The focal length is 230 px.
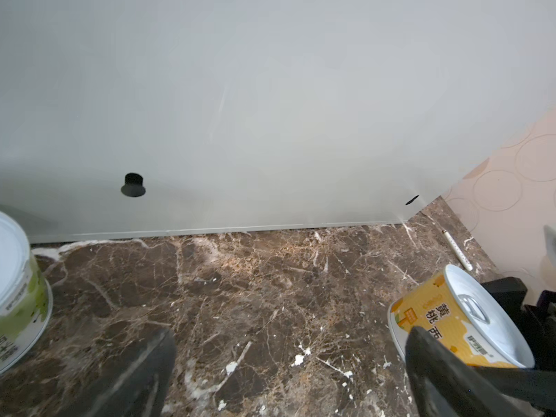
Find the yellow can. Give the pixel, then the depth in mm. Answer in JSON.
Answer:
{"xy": [427, 315], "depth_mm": 173}

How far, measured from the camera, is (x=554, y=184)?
51.2 centimetres

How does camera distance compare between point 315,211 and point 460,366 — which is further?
point 315,211

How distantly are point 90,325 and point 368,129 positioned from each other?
25.6cm

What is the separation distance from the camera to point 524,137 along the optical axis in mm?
557

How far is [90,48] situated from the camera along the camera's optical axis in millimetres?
104

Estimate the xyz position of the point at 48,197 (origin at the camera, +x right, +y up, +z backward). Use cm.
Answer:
(-14.5, 0.7, -15.5)

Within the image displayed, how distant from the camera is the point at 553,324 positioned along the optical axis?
16.1cm

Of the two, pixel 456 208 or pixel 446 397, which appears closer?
pixel 446 397

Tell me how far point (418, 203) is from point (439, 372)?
384 millimetres

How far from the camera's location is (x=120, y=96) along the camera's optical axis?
0.402 ft

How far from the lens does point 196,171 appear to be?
6.96 inches

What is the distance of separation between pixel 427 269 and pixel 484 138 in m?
0.214

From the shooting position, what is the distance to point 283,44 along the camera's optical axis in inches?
4.96

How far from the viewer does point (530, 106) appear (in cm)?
26.2

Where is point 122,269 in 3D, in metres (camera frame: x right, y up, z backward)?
(-0.127, -0.047, -0.197)

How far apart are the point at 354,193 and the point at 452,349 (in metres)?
0.171

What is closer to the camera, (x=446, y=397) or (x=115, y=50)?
(x=446, y=397)
